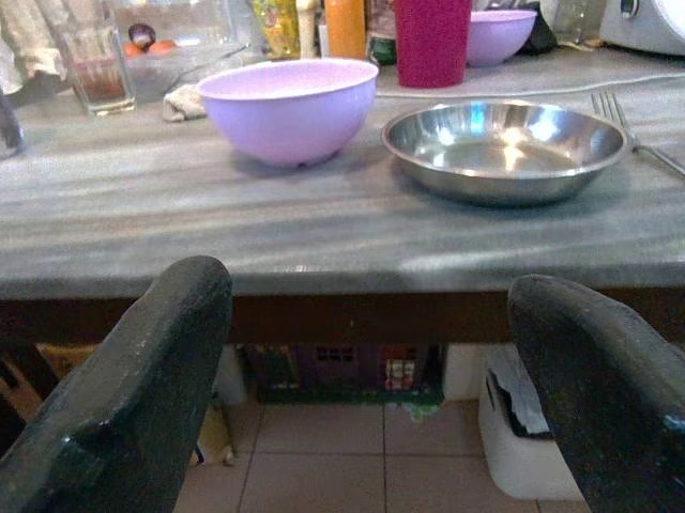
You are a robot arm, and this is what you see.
Question: Which is the far one, the spot at (13,33) or the spot at (324,128)?
Answer: the spot at (13,33)

Question: From the camera's viewpoint, is the spot at (170,103) closer in than the spot at (152,315)?
Answer: nope

Question: Using depth, how far is the spot at (152,315) from the spot at (197,224)? Use millimetres.
Answer: 219 mm

Question: Along the viewing direction, how far away is the spot at (197,224)? Use millimetres.
Answer: 279 mm

